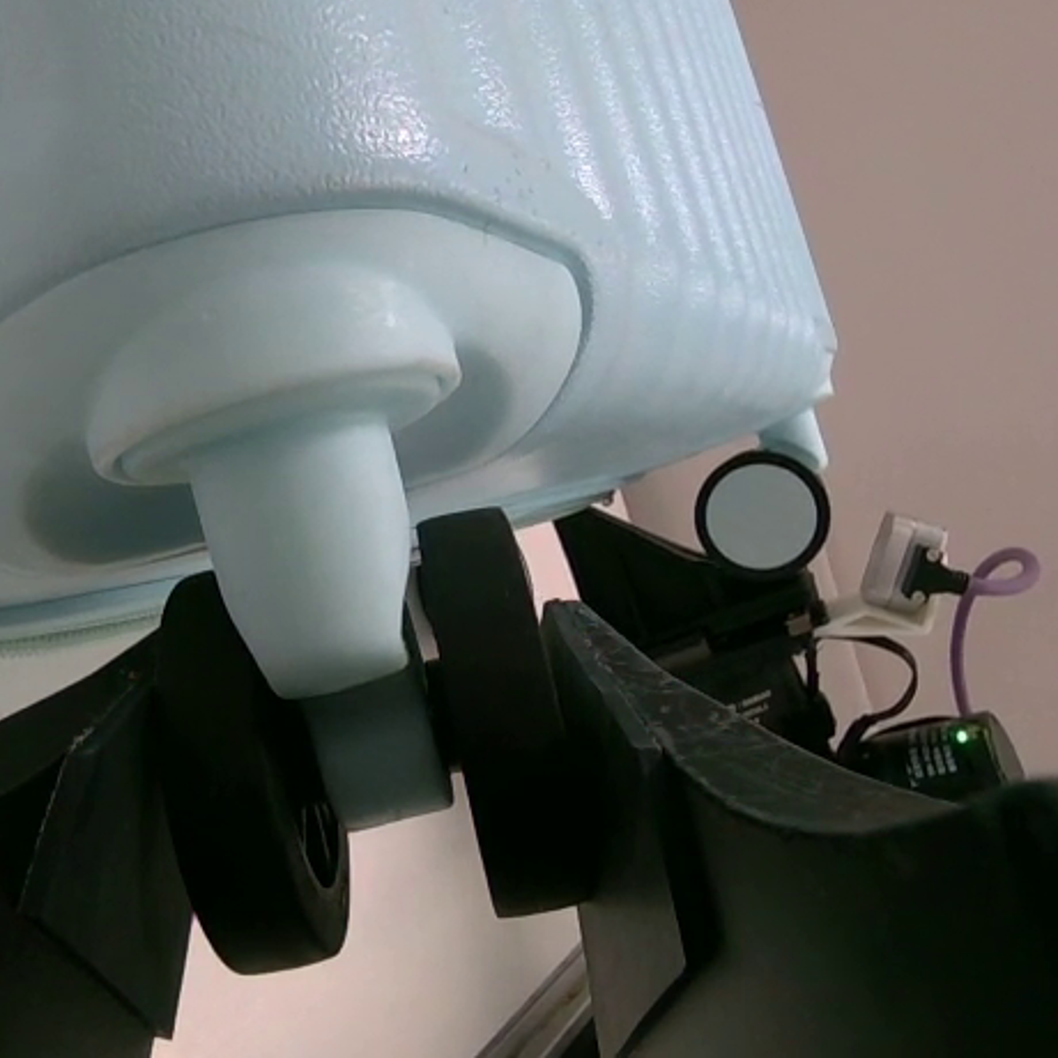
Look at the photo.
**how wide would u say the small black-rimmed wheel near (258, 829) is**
roughly 1.9 cm

